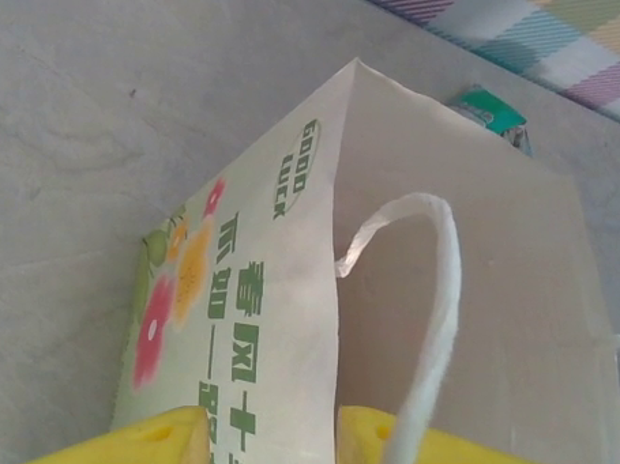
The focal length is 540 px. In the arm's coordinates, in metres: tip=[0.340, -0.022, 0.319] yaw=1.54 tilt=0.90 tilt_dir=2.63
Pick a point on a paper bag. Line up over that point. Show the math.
Paper bag: pixel (244, 316)
Where the gripper would land: (35, 412)
Offset right in the picture ≈ 0.034 m
Offset up in the picture ≈ 0.034 m
Picture right, in the arm's axes = (cos(yaw), sin(yaw)) = (cos(1.54), sin(1.54)) = (0.031, 1.000)
Picture up, in the arm's axes = (-sin(yaw), cos(yaw)) = (-1.000, 0.031)
Move = offset right × picture right + offset up × picture up = 0.034 × (0.031, 1.000) + 0.034 × (-1.000, 0.031) = (-0.033, 0.035) m
New position = tip + move = (0.340, -0.022) + (-0.033, 0.035) = (0.307, 0.013) m
Distance to move = √((-0.033)² + 0.035²) = 0.048 m
Lined up before moving (within 0.02 m)? 0.048 ≥ 0.02, so no
